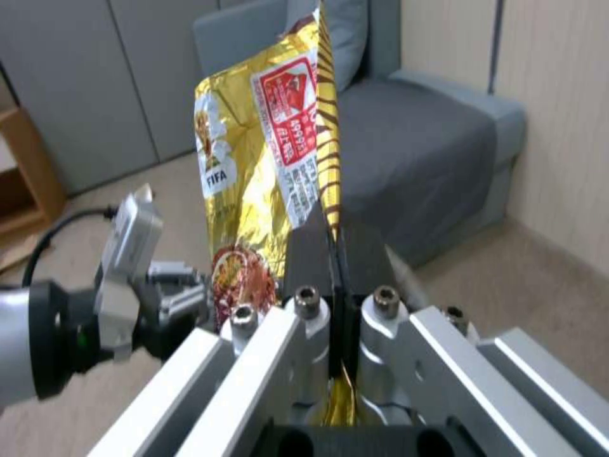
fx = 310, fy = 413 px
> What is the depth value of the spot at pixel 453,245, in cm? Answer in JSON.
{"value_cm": 96}
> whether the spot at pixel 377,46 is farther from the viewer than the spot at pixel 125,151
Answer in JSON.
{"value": false}
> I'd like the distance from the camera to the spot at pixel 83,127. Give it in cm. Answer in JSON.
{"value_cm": 162}
